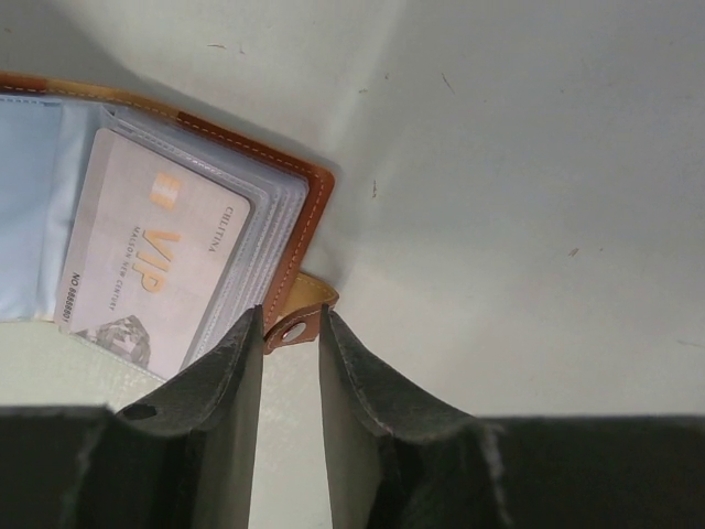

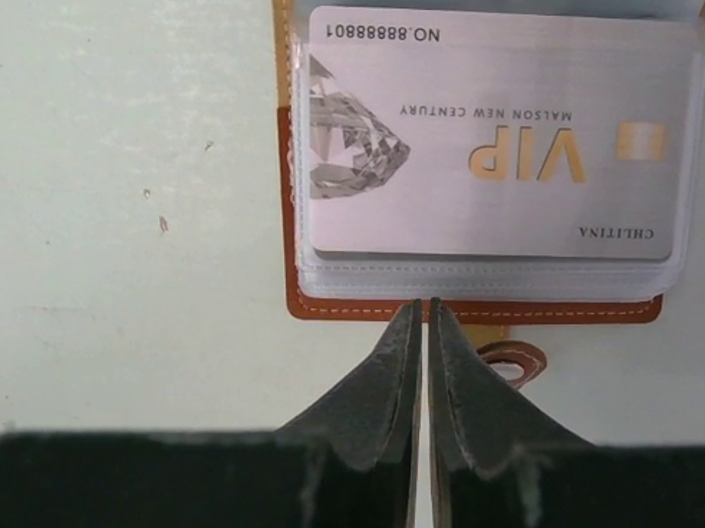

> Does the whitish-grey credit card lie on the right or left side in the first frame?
left
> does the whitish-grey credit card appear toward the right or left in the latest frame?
right
